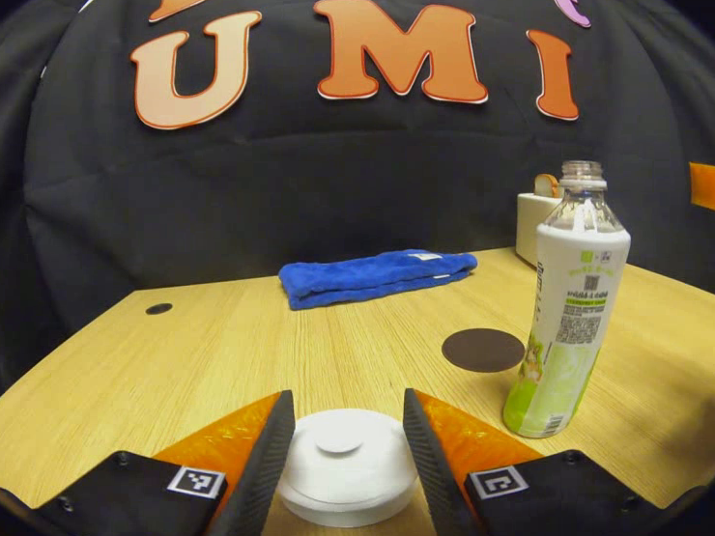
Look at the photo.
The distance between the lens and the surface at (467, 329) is 393mm.
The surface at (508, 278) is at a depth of 557mm.
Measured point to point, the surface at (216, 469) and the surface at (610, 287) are 214mm apart.
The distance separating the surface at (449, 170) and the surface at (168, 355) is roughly 658mm.
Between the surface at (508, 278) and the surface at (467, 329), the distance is 232mm.
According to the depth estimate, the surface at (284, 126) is 557mm from the camera.
